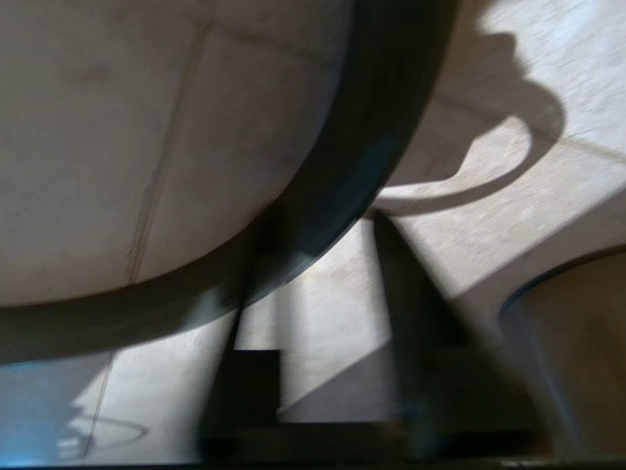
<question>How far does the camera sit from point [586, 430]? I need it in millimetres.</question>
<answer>It's about 196 millimetres away.</answer>
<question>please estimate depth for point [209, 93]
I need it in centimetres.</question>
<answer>I'd estimate 10.2 centimetres.</answer>
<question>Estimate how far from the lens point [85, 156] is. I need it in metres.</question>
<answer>I'd say 0.109 metres.</answer>
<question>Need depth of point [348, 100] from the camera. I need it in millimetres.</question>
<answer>Maybe 102 millimetres.</answer>
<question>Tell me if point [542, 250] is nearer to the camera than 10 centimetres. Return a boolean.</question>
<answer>False</answer>
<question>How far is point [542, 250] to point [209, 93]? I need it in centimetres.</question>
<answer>It's about 17.4 centimetres.</answer>
